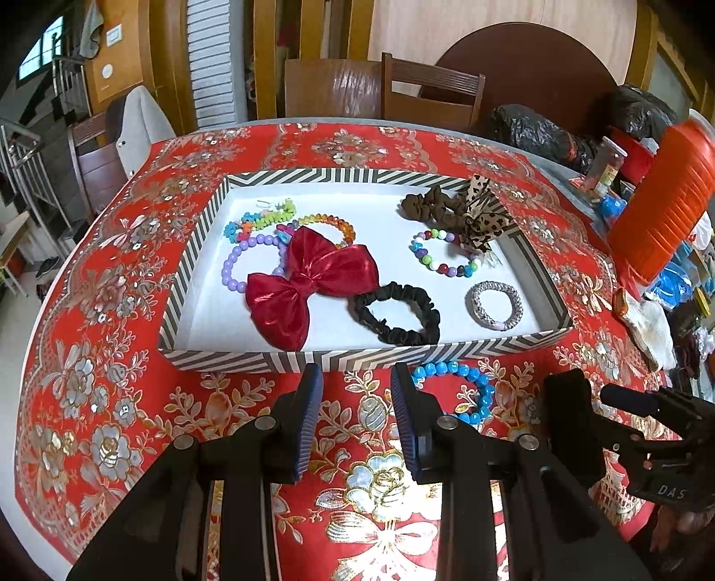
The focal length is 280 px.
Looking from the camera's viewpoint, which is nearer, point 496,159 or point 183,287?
point 183,287

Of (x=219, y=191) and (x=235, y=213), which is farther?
(x=235, y=213)

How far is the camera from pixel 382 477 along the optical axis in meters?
0.148

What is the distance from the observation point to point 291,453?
0.070 meters

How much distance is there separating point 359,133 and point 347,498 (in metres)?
0.555

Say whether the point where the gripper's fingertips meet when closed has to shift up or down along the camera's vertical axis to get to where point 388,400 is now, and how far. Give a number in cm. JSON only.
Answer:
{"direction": "down", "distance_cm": 3.4}

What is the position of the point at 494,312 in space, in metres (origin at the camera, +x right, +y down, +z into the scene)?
(0.126, 0.011, 0.231)

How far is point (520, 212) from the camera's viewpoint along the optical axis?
352 millimetres

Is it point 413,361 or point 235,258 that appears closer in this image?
point 413,361

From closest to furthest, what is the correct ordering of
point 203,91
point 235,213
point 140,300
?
1. point 140,300
2. point 235,213
3. point 203,91

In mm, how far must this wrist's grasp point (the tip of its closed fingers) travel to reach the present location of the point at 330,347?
71

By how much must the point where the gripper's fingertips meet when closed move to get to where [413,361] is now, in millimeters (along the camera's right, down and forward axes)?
(38, 7, 52)

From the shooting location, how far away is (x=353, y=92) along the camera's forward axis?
77.5 cm

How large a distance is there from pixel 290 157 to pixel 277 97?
0.750 metres

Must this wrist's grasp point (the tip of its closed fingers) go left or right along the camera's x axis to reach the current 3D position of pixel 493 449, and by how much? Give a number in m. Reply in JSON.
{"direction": "right", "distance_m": 0.039}

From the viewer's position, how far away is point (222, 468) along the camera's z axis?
6.2cm

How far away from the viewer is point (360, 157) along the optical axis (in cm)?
39.6

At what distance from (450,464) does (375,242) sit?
0.762 ft

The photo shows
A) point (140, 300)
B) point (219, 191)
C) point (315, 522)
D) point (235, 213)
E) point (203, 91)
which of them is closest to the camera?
point (315, 522)

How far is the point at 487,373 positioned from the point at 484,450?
0.498 ft

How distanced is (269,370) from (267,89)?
3.593ft

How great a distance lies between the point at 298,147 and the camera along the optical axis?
1.350 feet

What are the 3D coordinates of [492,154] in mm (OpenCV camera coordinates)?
(296, -321, 493)

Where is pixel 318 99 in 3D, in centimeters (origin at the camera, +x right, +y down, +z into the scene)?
(-14.4, -73.0, 79.7)

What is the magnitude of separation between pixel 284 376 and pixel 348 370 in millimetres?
46

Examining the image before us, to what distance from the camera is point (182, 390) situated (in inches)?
6.56

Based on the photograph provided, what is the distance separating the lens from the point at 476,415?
0.550 ft
